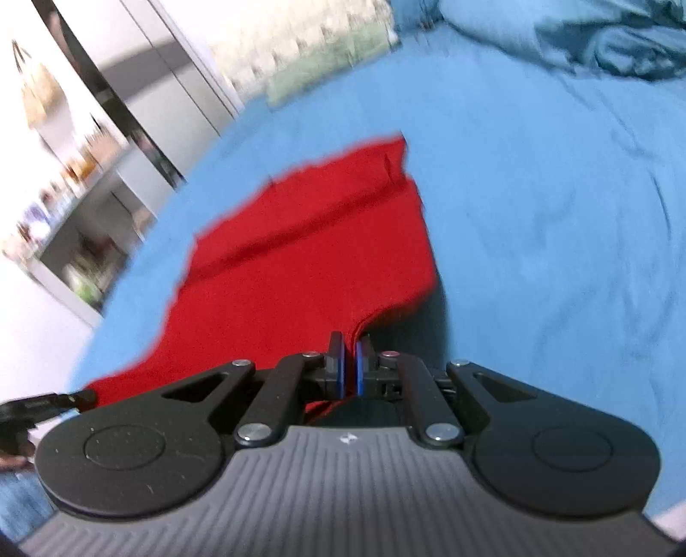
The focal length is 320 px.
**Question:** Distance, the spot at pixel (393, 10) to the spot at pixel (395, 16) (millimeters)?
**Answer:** 41 mm

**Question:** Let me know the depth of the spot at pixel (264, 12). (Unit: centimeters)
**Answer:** 126 cm

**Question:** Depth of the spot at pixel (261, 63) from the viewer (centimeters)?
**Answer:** 144 cm

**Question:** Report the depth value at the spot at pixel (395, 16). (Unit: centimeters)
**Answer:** 116 cm

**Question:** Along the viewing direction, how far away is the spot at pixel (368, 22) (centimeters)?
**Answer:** 126 cm

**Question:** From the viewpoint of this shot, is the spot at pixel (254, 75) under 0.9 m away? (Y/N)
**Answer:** N

